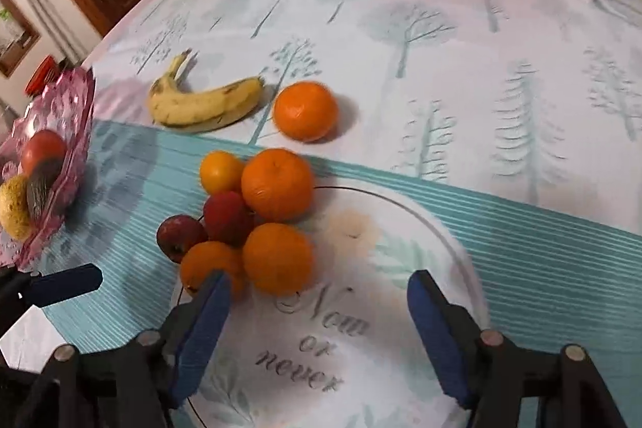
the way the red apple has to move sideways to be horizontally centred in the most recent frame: right.
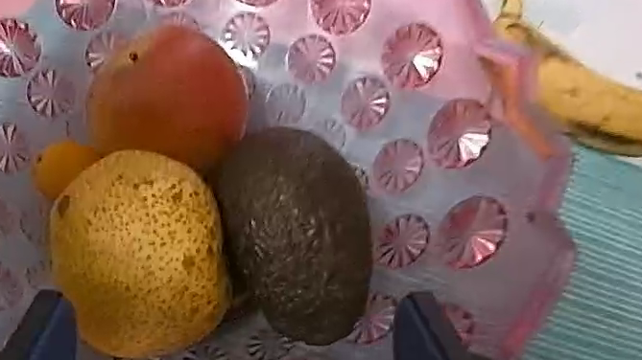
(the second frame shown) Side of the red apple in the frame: left.
